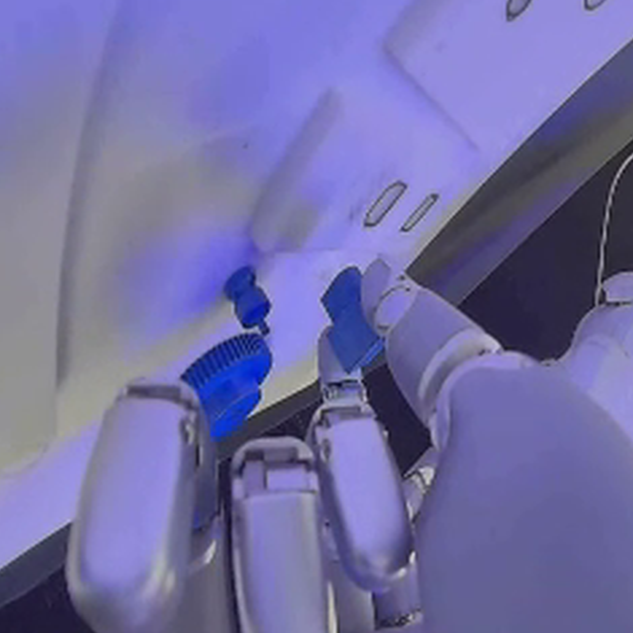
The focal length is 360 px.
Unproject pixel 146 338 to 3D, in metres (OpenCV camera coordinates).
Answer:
(-0.064, 0.004, 0.133)

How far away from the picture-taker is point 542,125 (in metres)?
0.202

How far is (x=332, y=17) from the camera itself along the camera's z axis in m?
0.083

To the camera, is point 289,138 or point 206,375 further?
point 206,375

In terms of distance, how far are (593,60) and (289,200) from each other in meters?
0.187

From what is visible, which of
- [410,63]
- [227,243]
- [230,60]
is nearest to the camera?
[230,60]

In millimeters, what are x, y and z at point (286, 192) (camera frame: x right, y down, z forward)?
(-11, -33, 122)

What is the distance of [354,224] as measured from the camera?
0.161 m

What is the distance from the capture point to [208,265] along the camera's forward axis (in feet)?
0.430

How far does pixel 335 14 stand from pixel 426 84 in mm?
44

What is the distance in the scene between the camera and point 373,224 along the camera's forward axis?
171 millimetres

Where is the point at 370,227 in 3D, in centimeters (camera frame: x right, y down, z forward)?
(2.4, -3.4, 17.2)

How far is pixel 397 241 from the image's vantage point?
20.4 cm

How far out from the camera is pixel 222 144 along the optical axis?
0.096 metres

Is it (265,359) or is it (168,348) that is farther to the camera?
(265,359)

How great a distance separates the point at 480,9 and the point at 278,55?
0.064 m

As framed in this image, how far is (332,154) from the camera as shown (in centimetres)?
12.0

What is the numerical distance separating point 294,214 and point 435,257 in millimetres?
214

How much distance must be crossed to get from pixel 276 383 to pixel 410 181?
174 millimetres

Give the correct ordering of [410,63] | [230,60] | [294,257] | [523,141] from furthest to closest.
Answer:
[523,141], [294,257], [410,63], [230,60]

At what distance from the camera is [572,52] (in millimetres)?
137

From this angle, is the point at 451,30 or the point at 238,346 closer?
the point at 451,30
